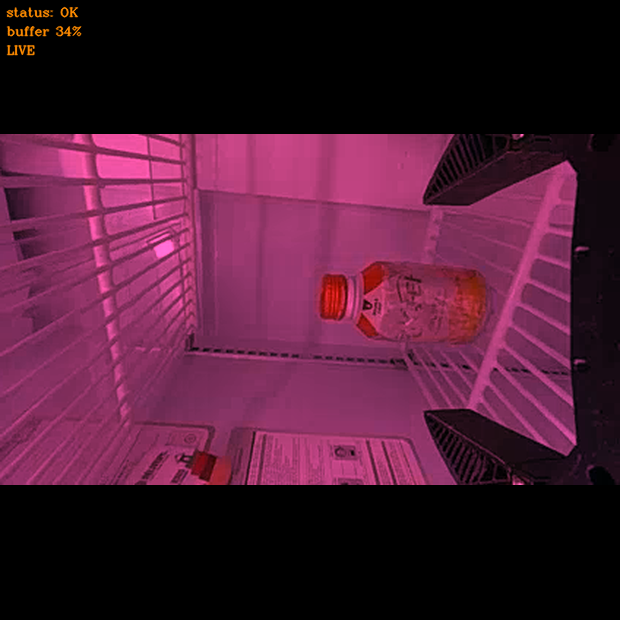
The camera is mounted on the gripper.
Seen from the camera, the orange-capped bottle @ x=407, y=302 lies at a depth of 237 millimeters.
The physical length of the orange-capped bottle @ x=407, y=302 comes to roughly 126 millimeters.
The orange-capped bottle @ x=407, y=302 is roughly 60 millimeters across.
